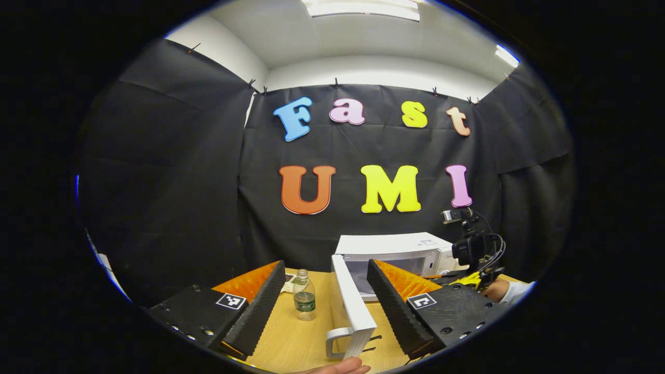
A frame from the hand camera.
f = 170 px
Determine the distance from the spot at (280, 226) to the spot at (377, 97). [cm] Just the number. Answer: 111.1
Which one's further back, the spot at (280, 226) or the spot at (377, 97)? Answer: spot at (377, 97)
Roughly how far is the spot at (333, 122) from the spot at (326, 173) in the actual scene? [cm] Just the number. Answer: 37.3
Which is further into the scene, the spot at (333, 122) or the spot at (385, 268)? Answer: spot at (333, 122)
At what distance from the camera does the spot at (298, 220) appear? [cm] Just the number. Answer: 82.8
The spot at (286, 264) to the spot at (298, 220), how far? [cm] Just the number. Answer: 29.5
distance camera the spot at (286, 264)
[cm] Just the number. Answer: 79.4
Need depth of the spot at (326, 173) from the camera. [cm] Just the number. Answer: 88.3
